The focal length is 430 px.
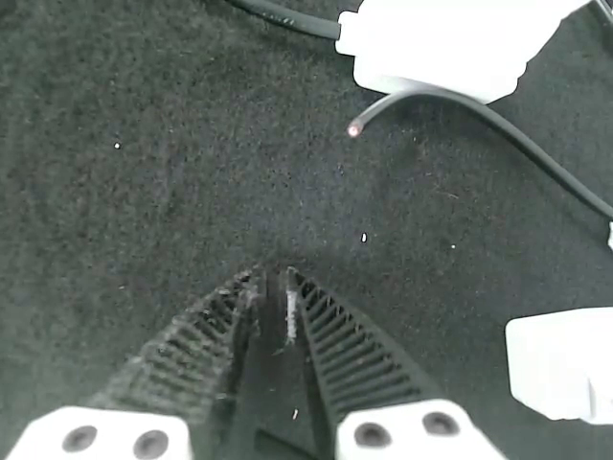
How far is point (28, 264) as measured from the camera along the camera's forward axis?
0.13 m

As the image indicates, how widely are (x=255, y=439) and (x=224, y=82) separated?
4.76 inches

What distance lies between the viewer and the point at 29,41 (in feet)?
0.45

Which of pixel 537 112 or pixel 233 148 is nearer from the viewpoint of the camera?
pixel 233 148

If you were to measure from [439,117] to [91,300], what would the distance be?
141 mm

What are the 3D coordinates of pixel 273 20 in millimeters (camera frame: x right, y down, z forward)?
(-14, -74, 152)

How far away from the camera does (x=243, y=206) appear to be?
0.493ft

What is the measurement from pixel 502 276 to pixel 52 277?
0.16 meters

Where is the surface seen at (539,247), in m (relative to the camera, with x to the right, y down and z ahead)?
(0.092, 0.007, 0.178)

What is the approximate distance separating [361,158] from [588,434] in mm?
148

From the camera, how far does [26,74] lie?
0.446ft

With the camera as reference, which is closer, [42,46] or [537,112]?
[42,46]

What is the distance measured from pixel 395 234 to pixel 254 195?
5.5 centimetres

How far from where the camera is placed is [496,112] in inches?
7.00

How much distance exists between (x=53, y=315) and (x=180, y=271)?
1.58 inches

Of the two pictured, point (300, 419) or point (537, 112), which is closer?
point (300, 419)

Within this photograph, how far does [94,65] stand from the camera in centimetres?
14.1

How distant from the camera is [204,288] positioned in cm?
14.6

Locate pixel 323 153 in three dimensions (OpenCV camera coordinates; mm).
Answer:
(3, -28, 158)

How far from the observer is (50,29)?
0.453 ft

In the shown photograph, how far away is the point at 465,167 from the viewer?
0.17m
